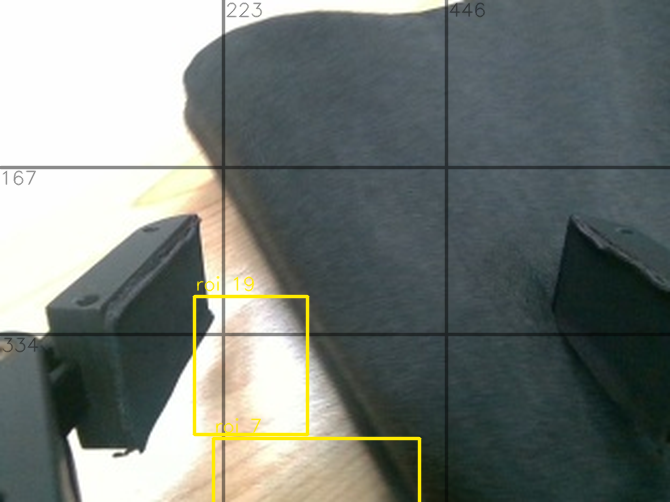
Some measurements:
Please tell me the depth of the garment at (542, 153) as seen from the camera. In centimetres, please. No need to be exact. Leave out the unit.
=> 13
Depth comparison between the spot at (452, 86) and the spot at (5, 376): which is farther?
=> spot at (452, 86)
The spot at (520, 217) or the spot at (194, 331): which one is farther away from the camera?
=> spot at (520, 217)
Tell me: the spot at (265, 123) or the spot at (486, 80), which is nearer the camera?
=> spot at (265, 123)
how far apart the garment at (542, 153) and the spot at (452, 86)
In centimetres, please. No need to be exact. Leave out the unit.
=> 3
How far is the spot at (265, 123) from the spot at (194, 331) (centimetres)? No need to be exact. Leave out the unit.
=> 5
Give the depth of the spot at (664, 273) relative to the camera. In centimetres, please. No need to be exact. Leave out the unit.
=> 8
